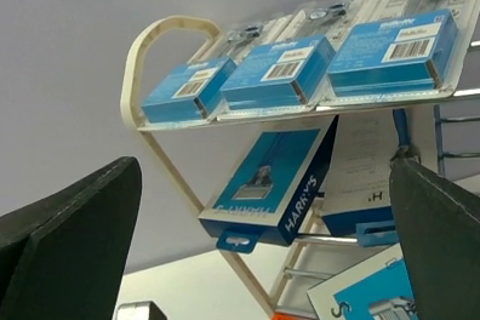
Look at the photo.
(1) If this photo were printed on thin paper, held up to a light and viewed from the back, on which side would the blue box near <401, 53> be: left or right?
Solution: Left.
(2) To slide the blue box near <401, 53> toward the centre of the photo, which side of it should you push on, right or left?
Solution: Right.
